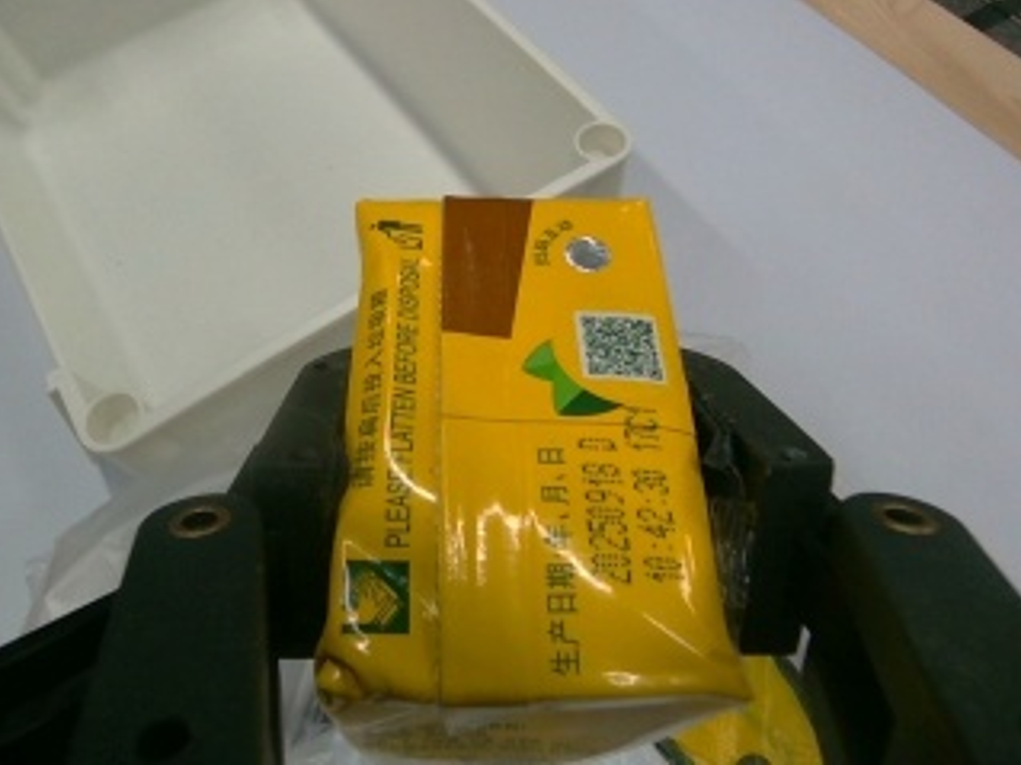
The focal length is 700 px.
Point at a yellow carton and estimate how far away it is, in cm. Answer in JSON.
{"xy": [523, 644], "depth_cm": 7.0}
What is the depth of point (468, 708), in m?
0.069
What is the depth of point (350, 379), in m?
0.086
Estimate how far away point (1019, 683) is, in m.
0.051
